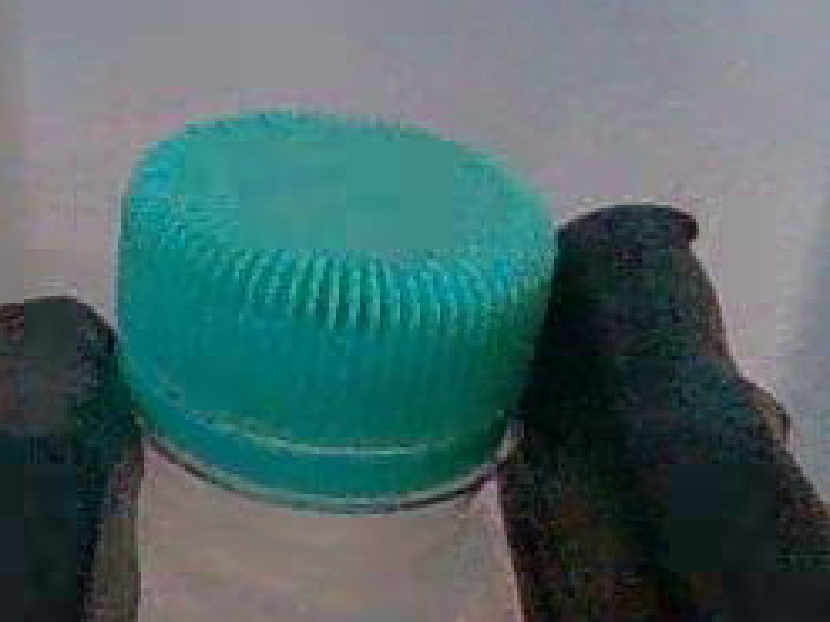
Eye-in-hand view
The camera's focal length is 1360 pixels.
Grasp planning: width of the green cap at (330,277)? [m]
0.028 m
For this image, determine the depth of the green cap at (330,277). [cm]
8.3 cm
